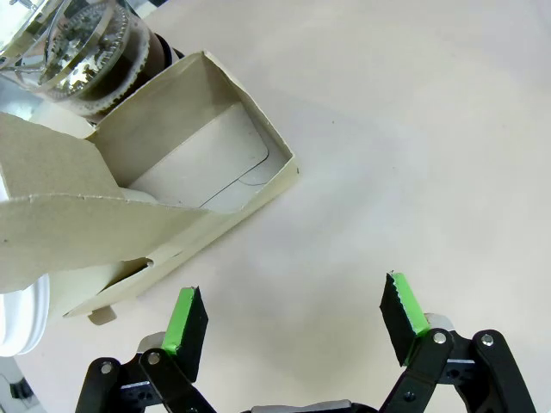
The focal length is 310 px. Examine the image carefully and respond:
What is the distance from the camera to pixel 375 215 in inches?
9.07

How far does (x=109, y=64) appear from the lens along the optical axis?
154 millimetres

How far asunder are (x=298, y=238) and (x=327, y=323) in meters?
0.071

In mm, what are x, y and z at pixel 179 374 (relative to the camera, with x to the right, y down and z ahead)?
(-28, 49, 81)

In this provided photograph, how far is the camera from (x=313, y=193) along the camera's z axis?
23.8cm

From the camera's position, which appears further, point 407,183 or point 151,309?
point 151,309

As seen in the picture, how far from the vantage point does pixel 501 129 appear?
218mm

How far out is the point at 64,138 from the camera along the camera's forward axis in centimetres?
13.9

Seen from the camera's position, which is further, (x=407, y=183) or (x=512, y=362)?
(x=407, y=183)

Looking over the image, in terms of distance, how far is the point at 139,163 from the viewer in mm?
238

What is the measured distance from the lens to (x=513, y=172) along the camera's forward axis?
0.702 ft

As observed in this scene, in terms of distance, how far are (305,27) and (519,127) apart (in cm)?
21.7

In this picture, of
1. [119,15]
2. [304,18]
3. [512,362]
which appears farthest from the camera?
[304,18]

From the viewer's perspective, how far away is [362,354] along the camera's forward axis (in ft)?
0.736

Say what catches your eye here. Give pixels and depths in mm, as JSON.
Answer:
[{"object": "dark drink", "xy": [99, 56], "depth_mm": 146}, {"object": "brown cardboard carrier", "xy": [185, 158], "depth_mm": 255}]

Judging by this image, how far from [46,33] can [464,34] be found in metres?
0.334

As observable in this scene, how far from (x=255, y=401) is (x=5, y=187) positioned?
0.800 ft

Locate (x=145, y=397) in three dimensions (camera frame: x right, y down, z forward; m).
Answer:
(-0.044, 0.063, 0.086)
